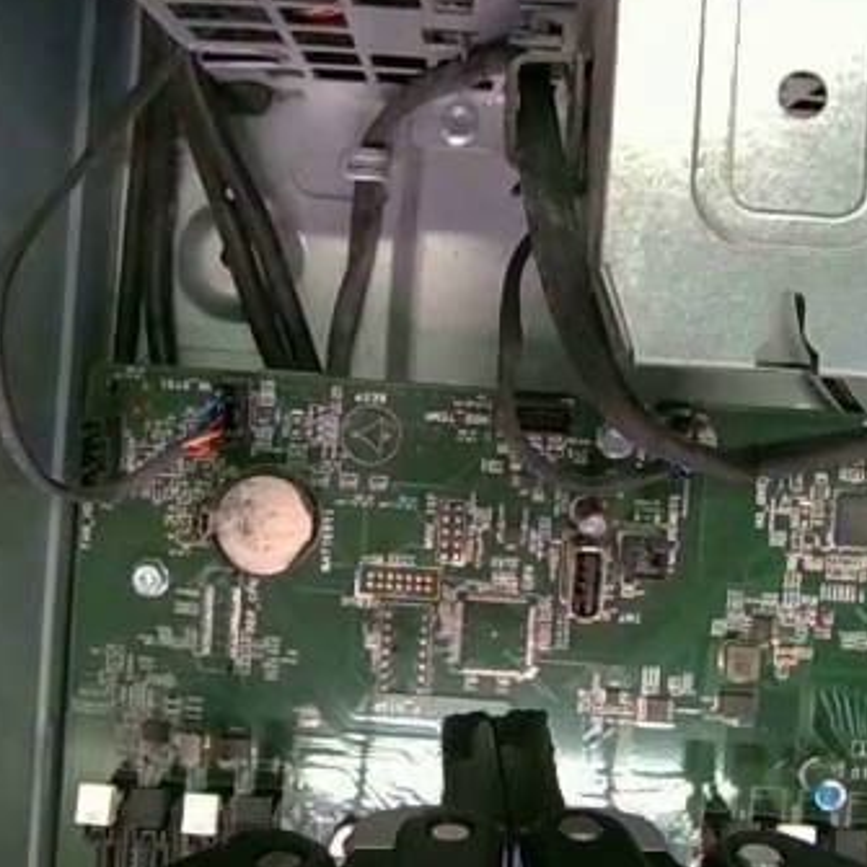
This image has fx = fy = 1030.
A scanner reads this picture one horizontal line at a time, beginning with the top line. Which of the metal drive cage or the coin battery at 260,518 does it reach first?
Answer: The metal drive cage
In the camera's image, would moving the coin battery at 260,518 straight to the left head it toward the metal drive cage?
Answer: No
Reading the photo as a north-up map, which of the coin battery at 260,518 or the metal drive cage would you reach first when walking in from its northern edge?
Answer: The metal drive cage
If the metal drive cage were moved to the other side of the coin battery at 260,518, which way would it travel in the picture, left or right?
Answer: Left
